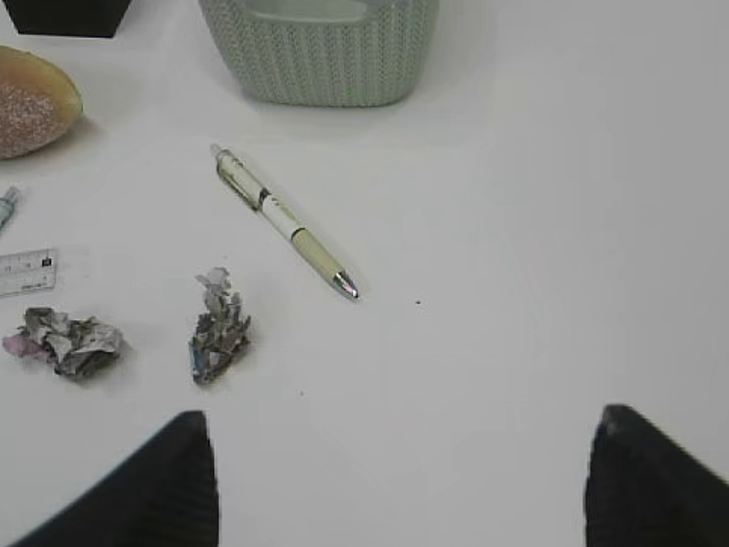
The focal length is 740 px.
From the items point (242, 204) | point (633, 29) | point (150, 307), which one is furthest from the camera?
point (633, 29)

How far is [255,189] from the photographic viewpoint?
437 millimetres

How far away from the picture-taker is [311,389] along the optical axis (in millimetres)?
368

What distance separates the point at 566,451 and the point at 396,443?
0.08 meters

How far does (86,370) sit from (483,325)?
0.656 feet

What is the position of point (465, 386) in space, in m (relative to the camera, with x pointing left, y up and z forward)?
(-0.050, -0.056, 0.365)

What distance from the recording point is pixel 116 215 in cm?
44.2

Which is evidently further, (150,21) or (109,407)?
(150,21)

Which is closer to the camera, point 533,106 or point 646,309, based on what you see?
point 646,309

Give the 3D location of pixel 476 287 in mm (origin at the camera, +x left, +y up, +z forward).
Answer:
(-61, -8, 401)

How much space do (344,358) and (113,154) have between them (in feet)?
0.69

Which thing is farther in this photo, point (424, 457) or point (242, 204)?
point (242, 204)

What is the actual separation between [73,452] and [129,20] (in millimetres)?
340

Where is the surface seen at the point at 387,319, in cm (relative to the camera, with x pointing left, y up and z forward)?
(-1.2, -2.4, 39.1)

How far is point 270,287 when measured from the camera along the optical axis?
0.41 meters

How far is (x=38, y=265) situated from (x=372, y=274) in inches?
7.01

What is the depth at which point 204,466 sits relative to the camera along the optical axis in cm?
11.2

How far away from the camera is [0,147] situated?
0.45 meters

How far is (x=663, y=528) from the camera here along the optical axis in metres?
0.09

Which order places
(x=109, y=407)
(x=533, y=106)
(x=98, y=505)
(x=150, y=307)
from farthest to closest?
1. (x=533, y=106)
2. (x=150, y=307)
3. (x=109, y=407)
4. (x=98, y=505)

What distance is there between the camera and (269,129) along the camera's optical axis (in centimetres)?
48.3

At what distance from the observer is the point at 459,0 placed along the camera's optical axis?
1.840 ft

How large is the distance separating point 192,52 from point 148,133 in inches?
3.34
